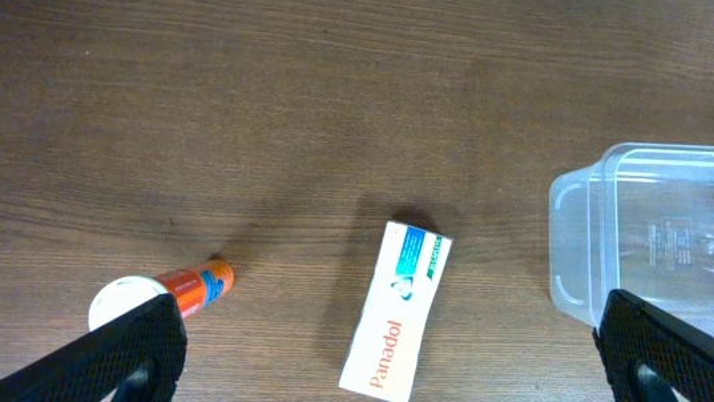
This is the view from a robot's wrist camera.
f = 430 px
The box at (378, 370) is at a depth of 30.0 cm.
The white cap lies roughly 15.3 cm from the fingertips.
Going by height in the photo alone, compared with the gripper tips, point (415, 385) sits lower.
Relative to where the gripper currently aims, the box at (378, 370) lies 1.2 cm left and 19.0 cm down.
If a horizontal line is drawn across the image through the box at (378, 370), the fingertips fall above it.
